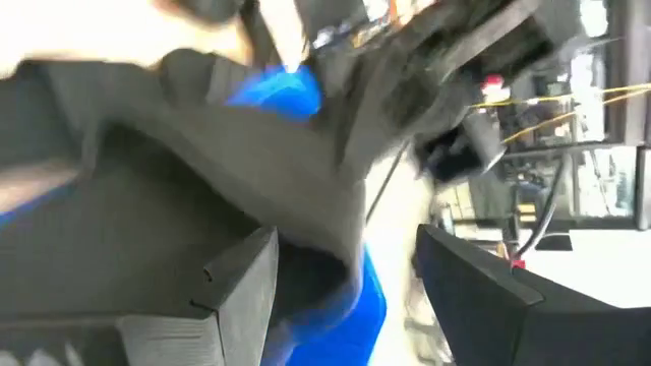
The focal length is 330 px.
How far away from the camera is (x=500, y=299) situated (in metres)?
0.066

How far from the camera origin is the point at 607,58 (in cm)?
376.1

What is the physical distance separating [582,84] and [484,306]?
16.764 feet

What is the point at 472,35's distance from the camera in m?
0.179

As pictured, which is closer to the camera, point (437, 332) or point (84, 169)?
point (84, 169)

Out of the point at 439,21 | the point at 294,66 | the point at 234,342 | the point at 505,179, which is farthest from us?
the point at 505,179

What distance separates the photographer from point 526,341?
5.9 cm

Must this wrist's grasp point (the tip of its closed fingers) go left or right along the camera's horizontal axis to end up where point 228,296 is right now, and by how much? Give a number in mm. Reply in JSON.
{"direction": "left", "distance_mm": 29}

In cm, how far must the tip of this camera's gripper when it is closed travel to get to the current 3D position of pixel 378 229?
307.2

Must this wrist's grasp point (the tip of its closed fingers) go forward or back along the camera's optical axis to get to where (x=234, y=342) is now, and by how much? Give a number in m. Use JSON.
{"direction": "back", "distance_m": 0.042}

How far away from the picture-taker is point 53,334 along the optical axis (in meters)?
0.035

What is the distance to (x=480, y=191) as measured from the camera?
16.279 ft

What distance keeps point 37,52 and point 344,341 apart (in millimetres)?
557

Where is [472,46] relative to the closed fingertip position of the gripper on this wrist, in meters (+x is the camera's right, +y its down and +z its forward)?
(0.071, -0.092, 0.071)

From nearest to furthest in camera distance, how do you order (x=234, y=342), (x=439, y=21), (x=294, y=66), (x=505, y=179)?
(x=234, y=342)
(x=439, y=21)
(x=294, y=66)
(x=505, y=179)

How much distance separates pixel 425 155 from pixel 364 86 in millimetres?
92

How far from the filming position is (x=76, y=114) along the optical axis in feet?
1.080

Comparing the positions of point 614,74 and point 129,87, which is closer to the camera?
point 129,87

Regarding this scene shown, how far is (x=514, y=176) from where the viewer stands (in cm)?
477.0

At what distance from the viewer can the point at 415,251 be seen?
3.782 m

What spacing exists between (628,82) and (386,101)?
5.104 metres

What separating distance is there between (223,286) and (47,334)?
3.5cm

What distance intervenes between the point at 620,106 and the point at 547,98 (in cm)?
76.9

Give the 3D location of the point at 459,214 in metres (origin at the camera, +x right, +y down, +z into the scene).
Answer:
(2.010, 0.504, 4.904)

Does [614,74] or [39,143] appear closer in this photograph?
[39,143]

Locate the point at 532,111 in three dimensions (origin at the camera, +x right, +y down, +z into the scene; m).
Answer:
(2.722, -0.894, 4.287)

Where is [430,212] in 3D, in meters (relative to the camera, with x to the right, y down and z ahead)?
(1.419, 0.437, 4.389)
